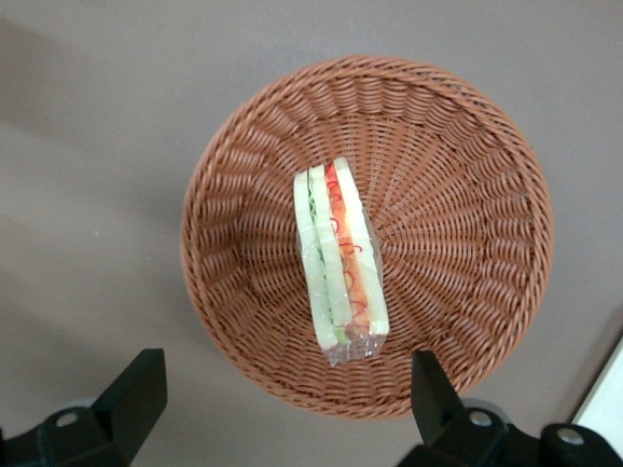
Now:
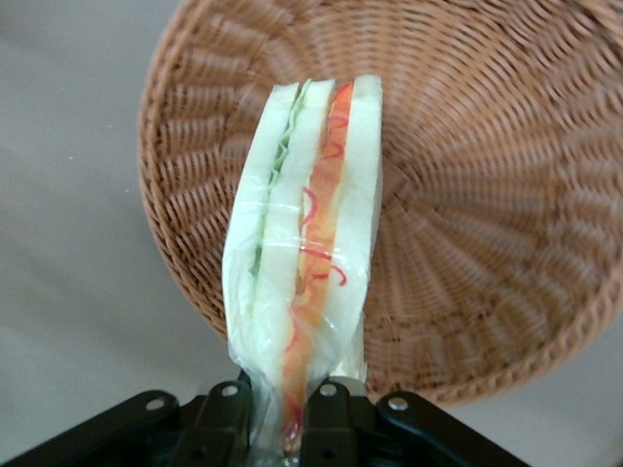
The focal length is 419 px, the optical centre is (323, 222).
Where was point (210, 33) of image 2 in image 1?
[245, 139]
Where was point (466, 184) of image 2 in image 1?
[425, 240]
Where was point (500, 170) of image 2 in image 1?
[447, 229]
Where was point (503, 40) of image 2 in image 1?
[441, 145]
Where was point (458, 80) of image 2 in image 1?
[415, 170]
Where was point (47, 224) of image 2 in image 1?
[64, 293]
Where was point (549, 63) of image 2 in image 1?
[470, 159]
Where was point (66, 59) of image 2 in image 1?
[104, 153]
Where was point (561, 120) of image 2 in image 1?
[481, 194]
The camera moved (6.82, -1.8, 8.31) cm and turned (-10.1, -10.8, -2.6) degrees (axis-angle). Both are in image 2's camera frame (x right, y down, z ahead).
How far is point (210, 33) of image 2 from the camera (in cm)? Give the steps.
In image 1: (245, 139)
Lens distortion: small
With the camera's turn undone = (245, 139) rotated by (10.1, 10.8, 2.6) degrees = (329, 59)
Shift in x = 329 − 210 = 119 px
Pixels from centre = 329 − 323 = 6 px
Depth = (focal length × move right − pixels from centre × move ahead) ÷ shift = (419 × 6.82 − 6 × 8.31) ÷ 119 = (2857.58 − 49.86) ÷ 119 = 2807.72 ÷ 119 = 23.6 cm
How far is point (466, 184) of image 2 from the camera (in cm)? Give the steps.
In image 1: (425, 240)
Lens distortion: small
With the camera's turn undone = (425, 240) rotated by (10.1, 10.8, 2.6) degrees = (516, 171)
Shift in x = 516 − 466 = 50 px
Pixels from centre = 516 − 323 = 193 px
Depth = (focal length × move right − pixels from centre × move ahead) ÷ shift = (419 × 6.82 − 193 × 8.31) ÷ 50 = (2857.58 − 1603.83) ÷ 50 = 1253.75 ÷ 50 = 25.1 cm
